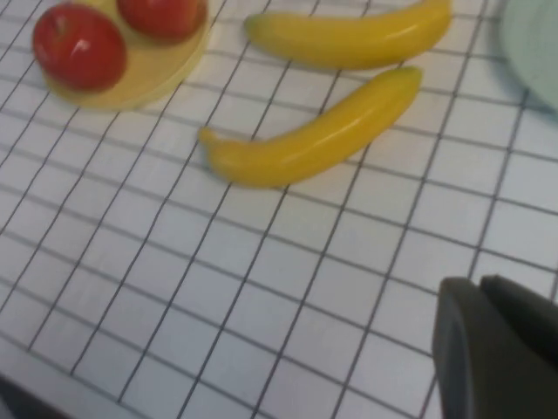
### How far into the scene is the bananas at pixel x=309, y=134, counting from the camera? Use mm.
393

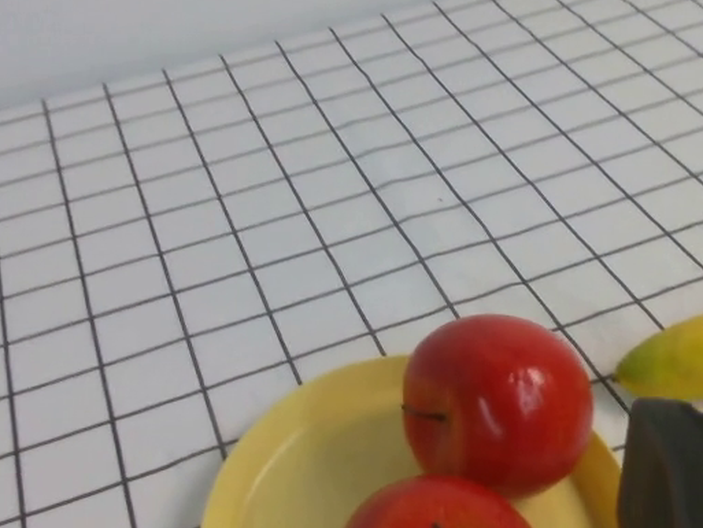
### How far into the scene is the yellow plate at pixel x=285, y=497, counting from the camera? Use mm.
376

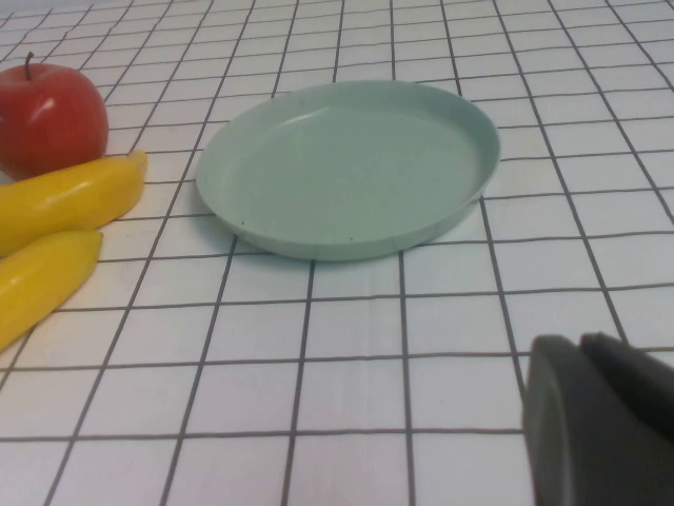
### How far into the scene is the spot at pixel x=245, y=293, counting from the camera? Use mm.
345

